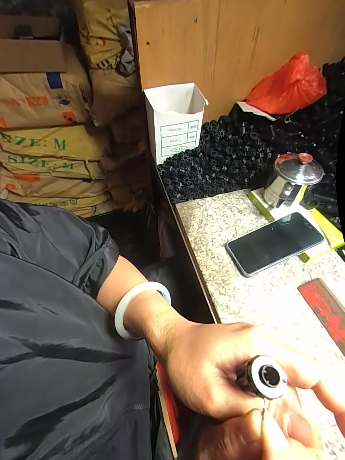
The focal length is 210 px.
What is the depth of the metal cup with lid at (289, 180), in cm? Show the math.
Edges: (264, 202), (316, 161)
Real span across the view: about 12.3 cm
Apparent span = sqrt((316 - 264)^2 + (202 - 161)^2) = 66 px
Depth = focal length * real span / apparent span = 210 * 12.3 / 66 = 39.1 cm
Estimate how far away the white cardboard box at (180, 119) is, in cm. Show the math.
Edges: (162, 86), (162, 164)
Real span across the view: about 18.5 cm
Apparent span = 164 - 86 = 78 px
Depth = focal length * real span / apparent span = 210 * 18.5 / 78 = 49.8 cm
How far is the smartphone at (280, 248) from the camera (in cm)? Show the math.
Edges: (234, 262), (313, 226)
Real span across the view: about 15.9 cm
Apparent span = sqrt((313 - 234)^2 + (262 - 226)^2) = 87 px
Depth = focal length * real span / apparent span = 210 * 15.9 / 87 = 38.4 cm
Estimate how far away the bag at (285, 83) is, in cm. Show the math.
Edges: (246, 103), (308, 55)
Real span across the view: about 18.1 cm
Apparent span = sqrt((308 - 246)^2 + (103 - 55)^2) = 78 px
Depth = focal length * real span / apparent span = 210 * 18.1 / 78 = 48.7 cm
